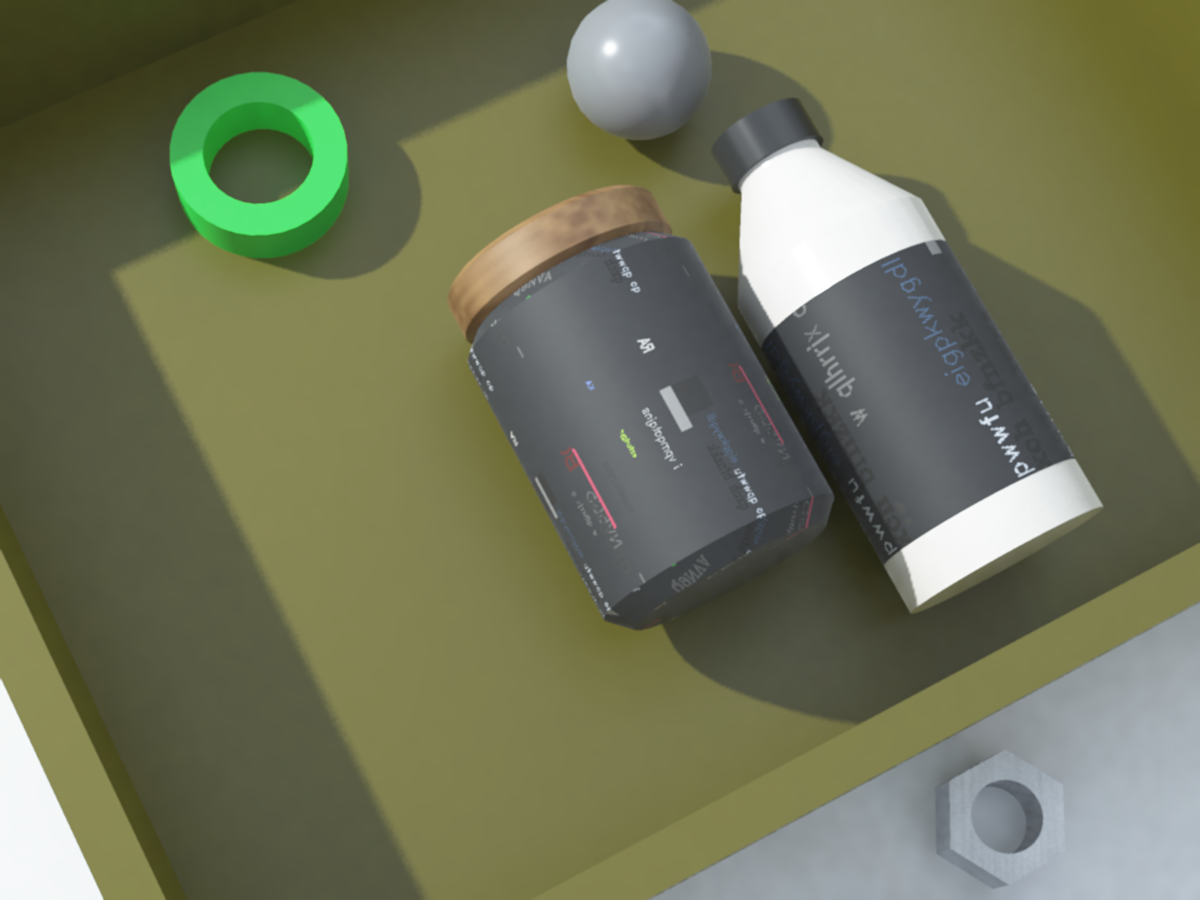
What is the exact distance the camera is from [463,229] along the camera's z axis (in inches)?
24.95

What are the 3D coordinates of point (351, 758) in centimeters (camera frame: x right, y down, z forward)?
(-6.9, 8.5, 58.9)

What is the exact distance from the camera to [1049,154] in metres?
0.656

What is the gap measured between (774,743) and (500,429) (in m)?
0.120

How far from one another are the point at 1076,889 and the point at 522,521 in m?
0.188

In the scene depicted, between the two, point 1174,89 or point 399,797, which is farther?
point 1174,89

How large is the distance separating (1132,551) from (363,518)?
0.737ft

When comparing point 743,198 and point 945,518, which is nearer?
point 945,518

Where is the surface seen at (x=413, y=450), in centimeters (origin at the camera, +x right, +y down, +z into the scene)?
(-5.4, 0.0, 61.4)

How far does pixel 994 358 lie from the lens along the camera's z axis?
578 mm

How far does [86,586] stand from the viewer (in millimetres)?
596

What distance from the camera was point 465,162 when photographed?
63.9 centimetres

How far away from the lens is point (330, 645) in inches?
23.51

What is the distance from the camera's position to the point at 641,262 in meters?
0.562

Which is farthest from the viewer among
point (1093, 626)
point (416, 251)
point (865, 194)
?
point (416, 251)

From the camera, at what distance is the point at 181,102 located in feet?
2.090

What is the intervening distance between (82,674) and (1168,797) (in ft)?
1.014
